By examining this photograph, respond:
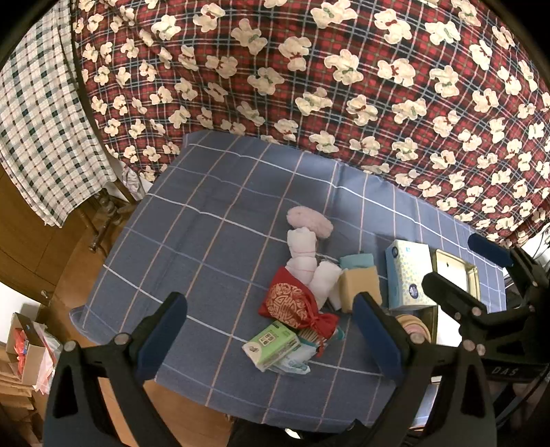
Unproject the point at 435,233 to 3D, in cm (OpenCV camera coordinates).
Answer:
(43.7, 1.9, 45.0)

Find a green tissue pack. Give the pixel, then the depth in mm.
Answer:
(271, 346), 242 mm

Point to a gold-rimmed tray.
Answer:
[474,271]

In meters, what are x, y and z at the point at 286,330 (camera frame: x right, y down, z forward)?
(0.017, 0.146, 0.261)

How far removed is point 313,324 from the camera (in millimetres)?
256

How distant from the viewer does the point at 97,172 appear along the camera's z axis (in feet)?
2.01

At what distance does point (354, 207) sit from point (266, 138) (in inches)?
11.47

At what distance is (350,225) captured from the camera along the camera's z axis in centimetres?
41.8

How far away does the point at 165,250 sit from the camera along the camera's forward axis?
33.6cm

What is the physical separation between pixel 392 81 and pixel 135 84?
66.2cm

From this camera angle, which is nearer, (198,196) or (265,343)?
(265,343)

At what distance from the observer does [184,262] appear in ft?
1.08

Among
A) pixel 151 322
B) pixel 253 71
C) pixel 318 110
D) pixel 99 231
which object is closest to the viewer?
pixel 151 322

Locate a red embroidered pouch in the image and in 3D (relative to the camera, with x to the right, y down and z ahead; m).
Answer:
[292,304], at (0.024, 0.109, 0.268)

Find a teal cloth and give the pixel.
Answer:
[355, 259]

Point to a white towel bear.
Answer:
(302, 254)

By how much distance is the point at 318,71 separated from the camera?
12.55 inches

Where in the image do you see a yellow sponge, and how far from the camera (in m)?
(359, 285), 0.280 m

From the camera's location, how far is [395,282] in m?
0.33

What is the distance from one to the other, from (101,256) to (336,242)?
46.53 inches

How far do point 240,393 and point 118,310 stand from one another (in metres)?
0.24

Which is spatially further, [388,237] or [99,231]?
[99,231]

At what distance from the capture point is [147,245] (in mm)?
334
